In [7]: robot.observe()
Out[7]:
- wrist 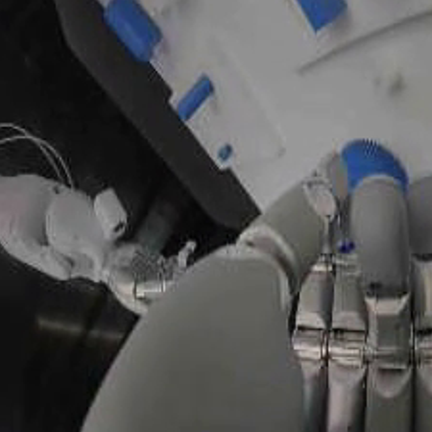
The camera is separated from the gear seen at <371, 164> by 15.2 centimetres.
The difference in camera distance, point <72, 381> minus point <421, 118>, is 113.5 centimetres.
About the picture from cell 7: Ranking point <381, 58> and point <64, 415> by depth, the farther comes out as point <64, 415>.
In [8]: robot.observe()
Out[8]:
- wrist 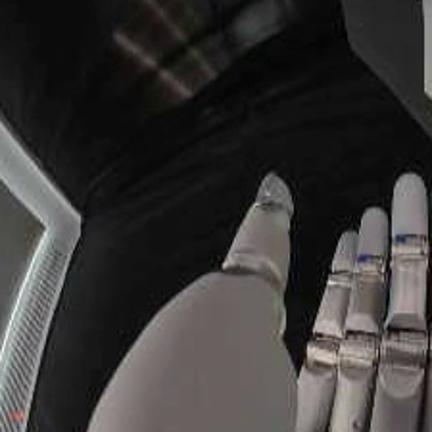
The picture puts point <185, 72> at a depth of 133.3 centimetres.
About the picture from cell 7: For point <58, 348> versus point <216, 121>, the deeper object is point <58, 348>.
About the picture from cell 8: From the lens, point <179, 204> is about 133.6 centimetres away.
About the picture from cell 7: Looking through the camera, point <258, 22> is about 16.3 centimetres away.
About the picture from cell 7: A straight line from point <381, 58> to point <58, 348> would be 155.1 centimetres long.
